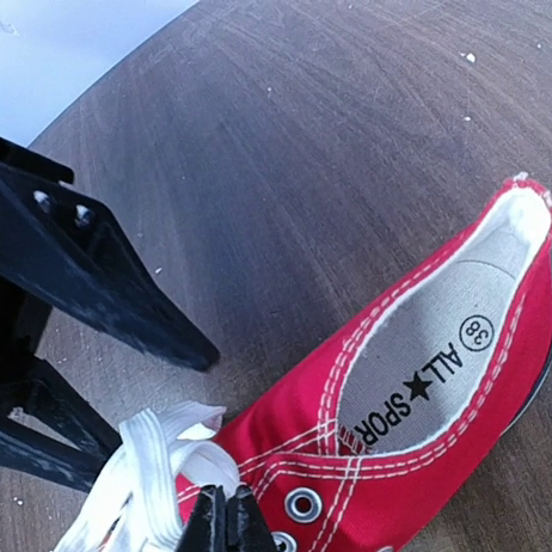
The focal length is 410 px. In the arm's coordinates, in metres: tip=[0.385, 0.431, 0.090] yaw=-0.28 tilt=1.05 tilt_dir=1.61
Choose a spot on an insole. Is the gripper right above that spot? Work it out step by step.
Insole: pixel (419, 367)
Where the gripper would land: (314, 499)
Gap right in the picture ≈ 0.051 m
Gap up in the picture ≈ 0.041 m
Picture right, in the arm's axes = (cos(yaw), sin(yaw)) = (cos(-0.28), sin(-0.28)) = (0.961, -0.276)
Picture up, in the arm's axes = (-sin(yaw), cos(yaw)) = (0.276, 0.961)
Move = gap right × picture right + gap up × picture up = 0.051 × (0.961, -0.276) + 0.041 × (0.276, 0.961) = (0.060, 0.025) m
New position = tip + move = (0.385, 0.431) + (0.060, 0.025) = (0.445, 0.456) m
Length of the move = √(0.060² + 0.025²) = 0.065 m
Lined up (within 0.02 m)? 0.065 ≥ 0.02, so no
